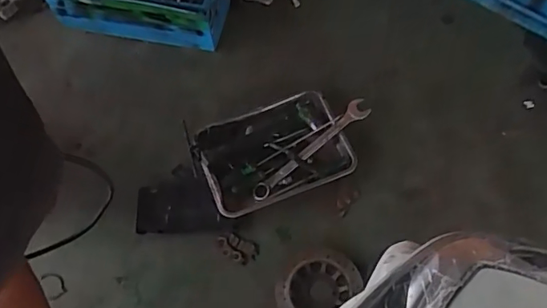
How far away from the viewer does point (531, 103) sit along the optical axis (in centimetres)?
153.1

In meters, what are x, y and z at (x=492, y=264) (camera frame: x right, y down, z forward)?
(0.167, 0.084, 0.400)

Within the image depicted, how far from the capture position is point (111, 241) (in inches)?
53.96

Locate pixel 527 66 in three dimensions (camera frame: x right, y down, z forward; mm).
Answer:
(771, -264, 1598)

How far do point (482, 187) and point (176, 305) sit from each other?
906 millimetres

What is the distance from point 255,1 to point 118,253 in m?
0.873

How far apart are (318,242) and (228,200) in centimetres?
25.5

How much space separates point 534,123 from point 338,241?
671 millimetres

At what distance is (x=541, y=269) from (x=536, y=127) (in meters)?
1.207

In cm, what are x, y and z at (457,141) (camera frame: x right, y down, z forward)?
(57.5, -3.9, 164.4)

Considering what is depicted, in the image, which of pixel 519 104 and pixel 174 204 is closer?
pixel 174 204

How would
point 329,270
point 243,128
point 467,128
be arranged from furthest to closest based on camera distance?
point 467,128 → point 243,128 → point 329,270

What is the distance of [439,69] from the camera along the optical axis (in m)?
1.709

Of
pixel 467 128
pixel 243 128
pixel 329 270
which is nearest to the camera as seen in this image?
pixel 329 270

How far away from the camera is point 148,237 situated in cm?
137.2

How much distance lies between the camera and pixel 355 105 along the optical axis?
4.782 ft

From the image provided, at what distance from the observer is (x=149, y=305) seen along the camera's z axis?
4.327 feet

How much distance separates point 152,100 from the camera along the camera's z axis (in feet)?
4.965

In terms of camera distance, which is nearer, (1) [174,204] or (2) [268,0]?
(1) [174,204]

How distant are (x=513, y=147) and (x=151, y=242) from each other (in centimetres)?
103.3

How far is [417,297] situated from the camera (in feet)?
1.307

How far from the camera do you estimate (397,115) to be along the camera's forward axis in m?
1.709

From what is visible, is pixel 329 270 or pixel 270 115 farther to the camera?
pixel 270 115
